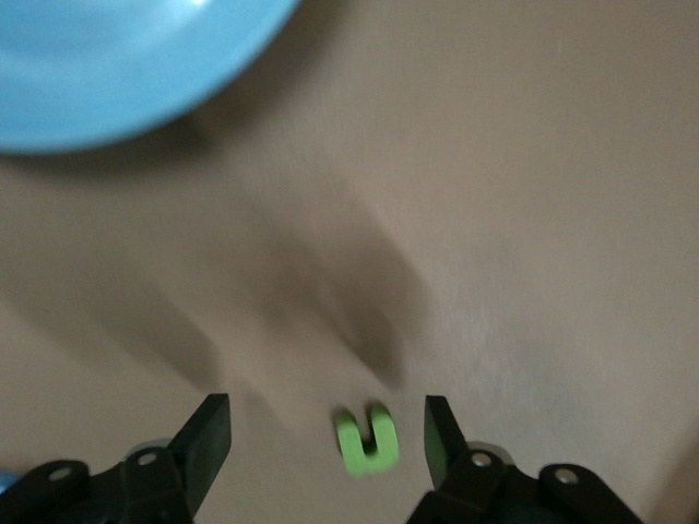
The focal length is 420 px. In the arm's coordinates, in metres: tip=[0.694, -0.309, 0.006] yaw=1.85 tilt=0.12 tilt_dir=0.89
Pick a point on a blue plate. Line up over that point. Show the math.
Blue plate: at (95, 71)
Spot straight below the gripper: (326, 410)
Offset right in the picture: about -0.070 m
Offset up in the picture: about 0.129 m
Picture right, in the arm's axes = (cos(yaw), sin(yaw)) = (cos(1.85), sin(1.85)) = (-0.276, 0.961)
Picture up, in the arm's axes = (-sin(yaw), cos(yaw)) = (-0.961, -0.276)
Move = offset right * picture right + offset up * picture up = -0.070 * (-0.276, 0.961) + 0.129 * (-0.961, -0.276) = (-0.105, -0.103) m
Goal = tip + move = (0.694, -0.309) + (-0.105, -0.103) = (0.589, -0.412) m
Length of the move = sqrt((-0.105)^2 + (-0.103)^2) = 0.147 m
Lined up to begin with (within 0.02 m)? 0.147 >= 0.02, so no
